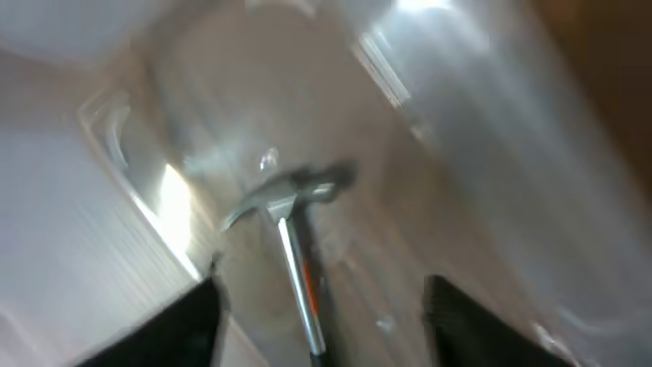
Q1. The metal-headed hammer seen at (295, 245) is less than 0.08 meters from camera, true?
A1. no

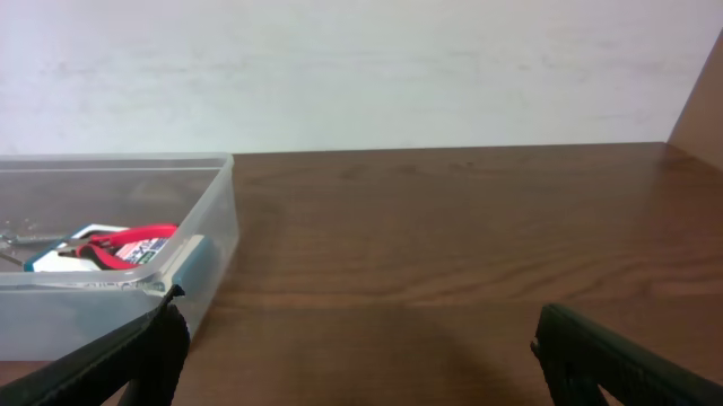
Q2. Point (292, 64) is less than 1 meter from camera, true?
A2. yes

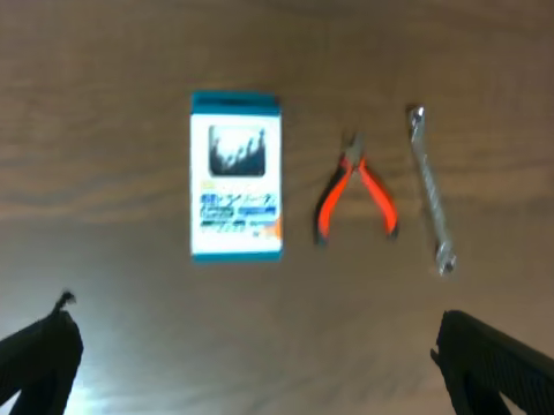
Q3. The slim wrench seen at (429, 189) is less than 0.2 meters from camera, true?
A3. no

